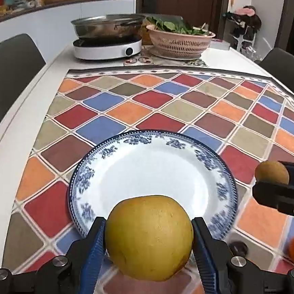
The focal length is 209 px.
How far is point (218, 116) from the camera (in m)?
0.408
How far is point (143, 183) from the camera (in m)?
0.276
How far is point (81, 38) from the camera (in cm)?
59.5
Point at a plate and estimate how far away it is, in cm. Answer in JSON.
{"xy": [116, 155], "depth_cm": 30.4}
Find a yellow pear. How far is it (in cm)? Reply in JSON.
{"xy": [149, 237], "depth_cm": 8.7}
